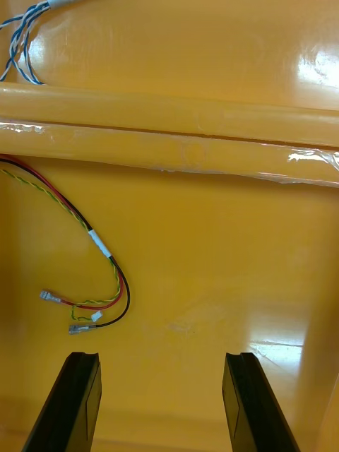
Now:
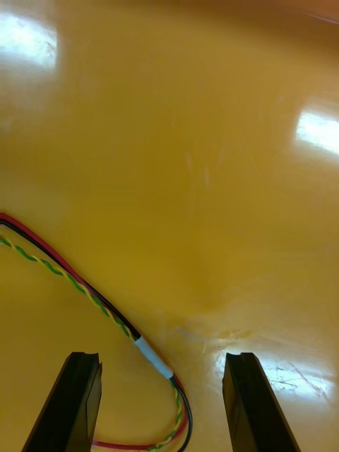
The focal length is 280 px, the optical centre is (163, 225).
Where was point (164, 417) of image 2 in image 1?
[172, 375]
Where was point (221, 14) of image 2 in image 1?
[163, 177]
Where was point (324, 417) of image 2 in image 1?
[263, 365]
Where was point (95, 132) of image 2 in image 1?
[112, 236]
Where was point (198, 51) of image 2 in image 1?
[155, 194]
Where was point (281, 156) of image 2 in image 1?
[205, 234]
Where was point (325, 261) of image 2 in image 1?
[241, 281]
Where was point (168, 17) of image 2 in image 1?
[138, 182]
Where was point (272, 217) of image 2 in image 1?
[207, 263]
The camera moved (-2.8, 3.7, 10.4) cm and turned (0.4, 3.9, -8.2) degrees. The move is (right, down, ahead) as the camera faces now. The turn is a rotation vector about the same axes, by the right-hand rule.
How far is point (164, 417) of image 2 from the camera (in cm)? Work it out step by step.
In image 1: (172, 375)
Lens distortion: small
With the camera's turn undone = (172, 375) rotated by (-0.4, -3.9, 8.2) degrees = (131, 376)
Shift in y = 376 - 417 = -41 px
Pixels from centre = 376 - 225 = 151 px
Depth = (focal length * move down - pixels from centre * move ahead) / shift = (280 * 3.7 - 151 * 10.4) / (-41) = (1036 - 1570.4) / (-41) = -534.4 / (-41) = 13.0 cm
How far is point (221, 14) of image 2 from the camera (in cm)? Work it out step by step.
In image 1: (163, 177)
Lens distortion: too large to triangulate
Depth by eye: about 9.1 cm
